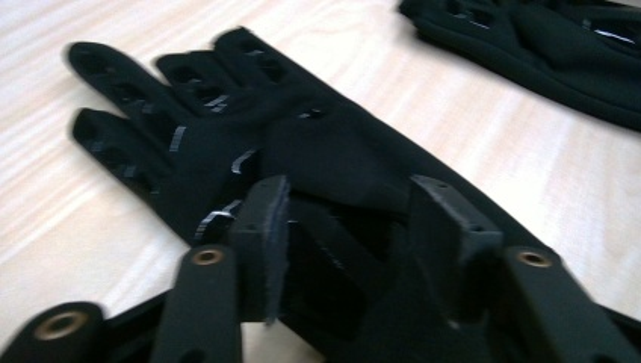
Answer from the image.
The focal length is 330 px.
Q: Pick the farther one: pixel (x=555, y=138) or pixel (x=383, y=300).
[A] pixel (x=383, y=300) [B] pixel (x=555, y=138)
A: B
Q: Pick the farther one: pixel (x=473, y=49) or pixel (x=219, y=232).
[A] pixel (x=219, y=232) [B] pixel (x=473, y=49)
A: B
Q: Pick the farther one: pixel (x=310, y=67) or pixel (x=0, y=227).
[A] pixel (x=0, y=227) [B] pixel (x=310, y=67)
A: B
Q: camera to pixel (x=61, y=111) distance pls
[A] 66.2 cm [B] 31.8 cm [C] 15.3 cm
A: C
